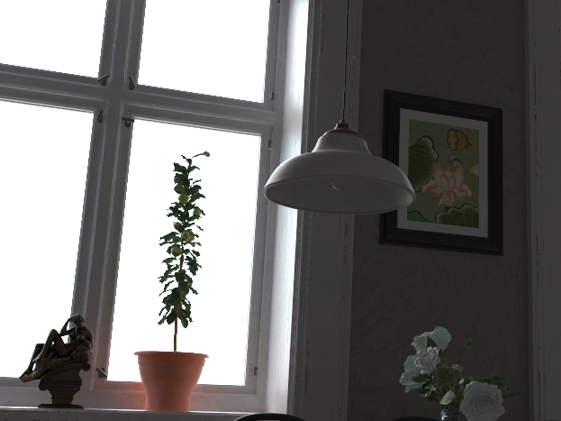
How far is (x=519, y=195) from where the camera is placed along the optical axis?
317 centimetres

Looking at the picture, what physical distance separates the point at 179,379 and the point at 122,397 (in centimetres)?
28

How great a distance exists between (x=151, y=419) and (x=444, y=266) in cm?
120

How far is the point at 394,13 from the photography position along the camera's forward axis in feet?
10.5

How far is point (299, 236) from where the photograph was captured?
2.91 meters

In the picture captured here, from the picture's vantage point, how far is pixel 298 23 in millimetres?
3267

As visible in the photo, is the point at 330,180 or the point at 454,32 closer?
the point at 330,180

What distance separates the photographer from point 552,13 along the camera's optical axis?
11.0ft

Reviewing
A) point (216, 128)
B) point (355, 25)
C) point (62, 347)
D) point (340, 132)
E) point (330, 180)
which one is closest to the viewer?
point (340, 132)

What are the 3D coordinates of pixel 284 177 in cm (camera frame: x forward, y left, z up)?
(187, -1, 8)

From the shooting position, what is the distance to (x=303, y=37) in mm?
3142

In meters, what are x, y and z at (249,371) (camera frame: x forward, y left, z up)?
(3.17, 0.12, -0.63)

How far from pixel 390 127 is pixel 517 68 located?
67 cm

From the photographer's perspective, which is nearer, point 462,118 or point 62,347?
point 62,347

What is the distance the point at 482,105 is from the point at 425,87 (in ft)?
0.83

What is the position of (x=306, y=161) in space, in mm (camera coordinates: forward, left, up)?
(1855, -61, 113)

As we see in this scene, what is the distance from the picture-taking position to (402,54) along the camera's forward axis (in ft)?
10.4

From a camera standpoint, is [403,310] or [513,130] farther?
[513,130]

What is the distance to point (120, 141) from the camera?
3.25m

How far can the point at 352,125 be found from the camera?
3.03 meters

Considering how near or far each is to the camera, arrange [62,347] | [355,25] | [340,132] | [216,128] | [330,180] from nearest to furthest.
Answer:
[340,132] < [330,180] < [62,347] < [355,25] < [216,128]

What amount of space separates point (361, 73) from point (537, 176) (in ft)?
2.72

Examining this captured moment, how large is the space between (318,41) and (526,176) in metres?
1.01
